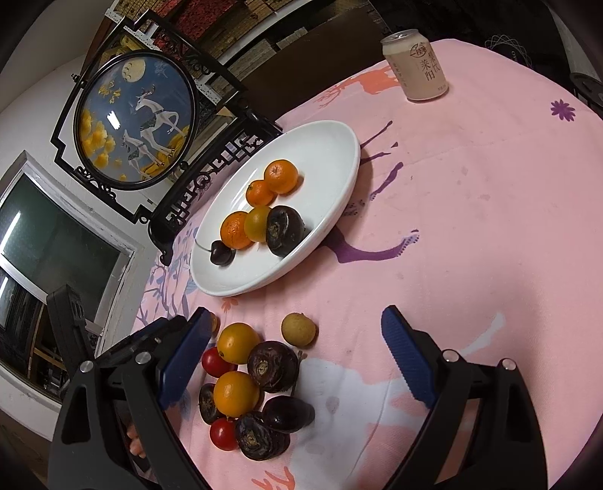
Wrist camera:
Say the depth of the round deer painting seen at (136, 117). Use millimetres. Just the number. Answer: 323
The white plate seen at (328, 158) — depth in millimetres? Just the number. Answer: 256
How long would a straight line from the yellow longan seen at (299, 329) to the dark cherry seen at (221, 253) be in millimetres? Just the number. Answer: 153
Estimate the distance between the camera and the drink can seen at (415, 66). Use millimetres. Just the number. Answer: 179
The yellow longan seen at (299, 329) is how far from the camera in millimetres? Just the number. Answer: 152
